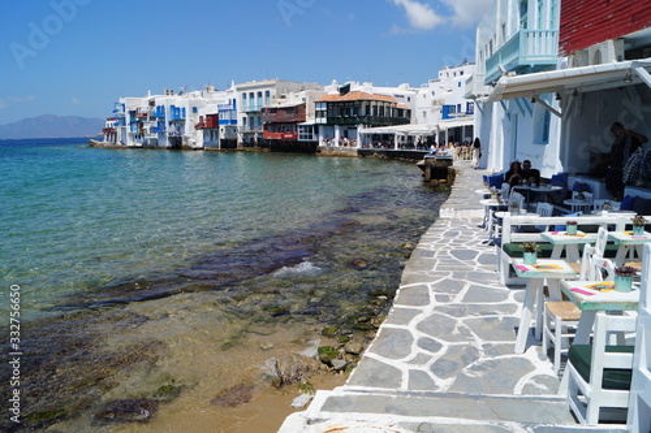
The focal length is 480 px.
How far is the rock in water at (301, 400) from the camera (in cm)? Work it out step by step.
Edge pixels: (291, 406), (312, 395)
Physical span: about 24.3 cm
Apparent span = sqrt((312 - 291)^2 + (406 - 395)^2) = 24 px
Distance = focal length * physical span / apparent span = 480 * 24.3 / 24 = 486.0 cm
